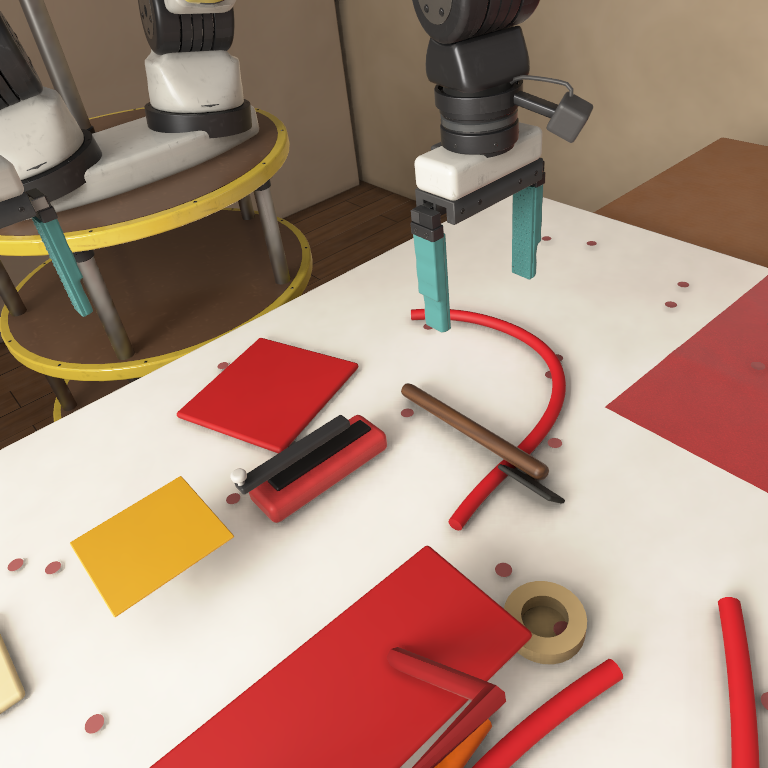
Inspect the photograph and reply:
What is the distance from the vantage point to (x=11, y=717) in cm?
57.2

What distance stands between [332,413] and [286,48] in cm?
229.0

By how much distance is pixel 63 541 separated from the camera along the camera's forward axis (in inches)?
28.29

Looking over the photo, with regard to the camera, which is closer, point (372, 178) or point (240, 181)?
point (240, 181)

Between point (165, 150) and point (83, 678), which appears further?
point (165, 150)

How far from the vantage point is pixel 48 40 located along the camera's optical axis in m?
1.094

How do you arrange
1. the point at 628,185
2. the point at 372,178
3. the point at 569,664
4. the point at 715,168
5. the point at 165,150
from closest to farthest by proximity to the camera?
the point at 569,664 < the point at 165,150 < the point at 715,168 < the point at 628,185 < the point at 372,178

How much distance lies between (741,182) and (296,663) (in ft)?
4.093

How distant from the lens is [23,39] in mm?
2071

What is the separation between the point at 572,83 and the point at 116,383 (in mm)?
1631

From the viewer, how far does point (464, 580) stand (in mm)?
555

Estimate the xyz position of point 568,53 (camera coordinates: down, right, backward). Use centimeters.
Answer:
(-101.1, 56.5, -204.4)

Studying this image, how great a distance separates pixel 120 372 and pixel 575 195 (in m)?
1.747

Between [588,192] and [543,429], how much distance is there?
1.715 m

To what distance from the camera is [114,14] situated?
2.203 meters

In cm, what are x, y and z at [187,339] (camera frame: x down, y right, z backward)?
(-7.2, -31.9, -108.5)

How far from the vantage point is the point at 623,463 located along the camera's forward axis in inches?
28.24

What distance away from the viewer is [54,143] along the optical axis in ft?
3.019

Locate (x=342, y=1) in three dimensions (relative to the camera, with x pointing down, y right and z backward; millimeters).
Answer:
(-1549, -168, -2706)

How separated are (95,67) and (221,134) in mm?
1528

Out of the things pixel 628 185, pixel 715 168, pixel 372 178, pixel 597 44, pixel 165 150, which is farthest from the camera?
pixel 372 178

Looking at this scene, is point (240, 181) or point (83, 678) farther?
point (240, 181)

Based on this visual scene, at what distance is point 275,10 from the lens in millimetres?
2548
